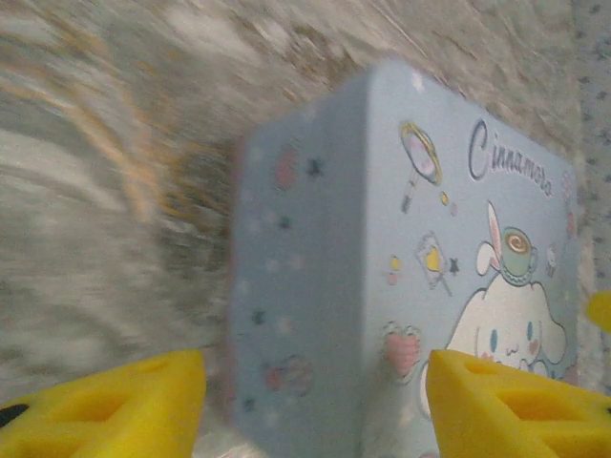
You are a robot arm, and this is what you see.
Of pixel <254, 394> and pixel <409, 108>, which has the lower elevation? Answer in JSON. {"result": "pixel <254, 394>"}
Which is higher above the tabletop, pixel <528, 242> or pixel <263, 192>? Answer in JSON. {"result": "pixel <528, 242>"}
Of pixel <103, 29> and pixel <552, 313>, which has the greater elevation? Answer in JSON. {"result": "pixel <552, 313>"}
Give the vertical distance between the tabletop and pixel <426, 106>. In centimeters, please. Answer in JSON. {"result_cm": 7.6}
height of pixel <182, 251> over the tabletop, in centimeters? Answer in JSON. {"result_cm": 0.0}
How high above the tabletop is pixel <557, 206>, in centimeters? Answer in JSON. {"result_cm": 7.6}
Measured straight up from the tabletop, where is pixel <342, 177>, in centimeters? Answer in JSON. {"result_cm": 6.6}
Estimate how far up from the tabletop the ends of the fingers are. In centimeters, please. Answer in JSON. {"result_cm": 6.4}
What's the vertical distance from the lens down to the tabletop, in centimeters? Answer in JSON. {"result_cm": 13.5}
